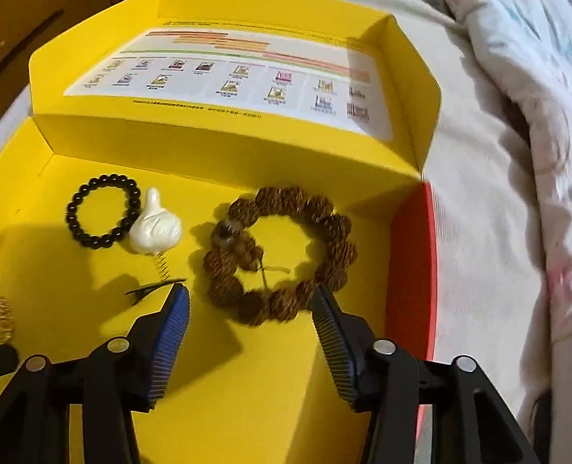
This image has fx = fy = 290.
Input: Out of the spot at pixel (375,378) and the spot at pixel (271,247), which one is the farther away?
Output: It's the spot at pixel (271,247).
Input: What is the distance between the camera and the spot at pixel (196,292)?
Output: The depth is 17.4 cm.
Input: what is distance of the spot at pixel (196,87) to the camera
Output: The camera is 20.0 cm from the spot at pixel (196,87).
